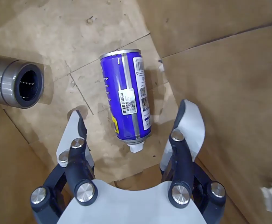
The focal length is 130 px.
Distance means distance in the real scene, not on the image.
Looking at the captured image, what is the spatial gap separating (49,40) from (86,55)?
1.78 inches

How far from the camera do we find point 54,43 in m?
0.148

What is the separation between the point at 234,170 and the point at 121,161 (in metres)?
0.146

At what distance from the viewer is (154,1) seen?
0.321 feet

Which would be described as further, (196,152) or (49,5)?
(49,5)

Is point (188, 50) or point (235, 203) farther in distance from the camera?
point (235, 203)

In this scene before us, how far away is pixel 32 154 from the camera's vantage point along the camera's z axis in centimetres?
19.0

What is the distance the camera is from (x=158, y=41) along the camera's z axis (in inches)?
5.29

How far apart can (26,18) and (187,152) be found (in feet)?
0.697

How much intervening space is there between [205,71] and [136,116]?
71 mm

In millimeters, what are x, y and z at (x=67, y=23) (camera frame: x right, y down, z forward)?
(-80, -100, 141)

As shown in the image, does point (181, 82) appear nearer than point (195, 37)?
No

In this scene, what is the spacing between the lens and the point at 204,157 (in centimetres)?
15.7

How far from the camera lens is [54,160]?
0.658 ft

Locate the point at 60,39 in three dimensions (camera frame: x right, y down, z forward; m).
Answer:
(-0.090, -0.085, 0.146)

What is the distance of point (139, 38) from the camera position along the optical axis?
5.82 inches

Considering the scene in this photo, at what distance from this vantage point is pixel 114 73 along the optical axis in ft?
0.368
